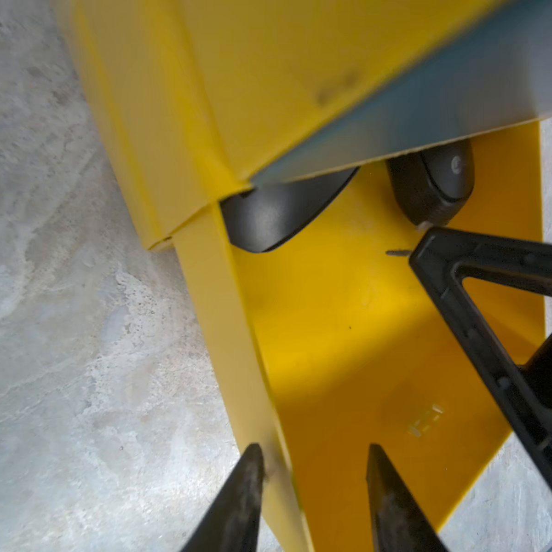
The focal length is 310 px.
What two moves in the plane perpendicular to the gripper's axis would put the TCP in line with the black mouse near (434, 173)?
right by 2.7 inches and up by 2.3 inches

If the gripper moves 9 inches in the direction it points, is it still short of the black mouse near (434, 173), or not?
no

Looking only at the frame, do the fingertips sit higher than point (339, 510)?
yes

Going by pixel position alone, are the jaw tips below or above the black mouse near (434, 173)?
below

